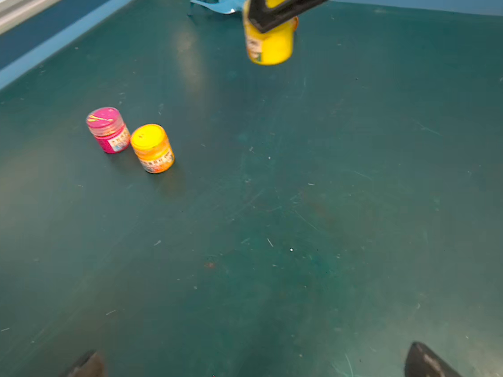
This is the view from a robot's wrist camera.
Question: How far must the end effector travel sideways and vertically to aim directly at the yellow jar seen at (269,45)? Answer in cm.
Answer: Pointing the fingers straight at the yellow jar seen at (269,45) calls for a shift of 1.2 cm right and 7.4 cm up.

Question: I want to know how far the yellow jar seen at (269,45) is from the camera. Answer in cm.
Answer: The distance from the camera to the yellow jar seen at (269,45) is 20.4 cm.

